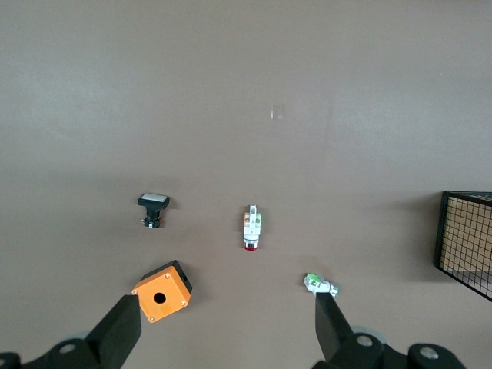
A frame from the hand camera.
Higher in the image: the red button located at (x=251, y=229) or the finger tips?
the red button located at (x=251, y=229)
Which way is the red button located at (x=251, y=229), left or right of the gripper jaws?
right
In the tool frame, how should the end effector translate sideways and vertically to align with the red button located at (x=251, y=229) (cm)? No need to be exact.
2 to the right and 5 down
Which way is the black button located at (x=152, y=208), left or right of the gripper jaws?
left
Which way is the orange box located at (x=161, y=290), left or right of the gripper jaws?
left
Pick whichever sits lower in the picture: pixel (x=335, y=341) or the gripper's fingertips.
pixel (x=335, y=341)
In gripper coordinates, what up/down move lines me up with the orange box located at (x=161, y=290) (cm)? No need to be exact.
15 down
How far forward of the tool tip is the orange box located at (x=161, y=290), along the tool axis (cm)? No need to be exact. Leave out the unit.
35
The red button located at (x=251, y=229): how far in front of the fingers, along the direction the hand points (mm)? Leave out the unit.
377
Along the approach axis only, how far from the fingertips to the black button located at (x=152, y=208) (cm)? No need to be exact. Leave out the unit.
37
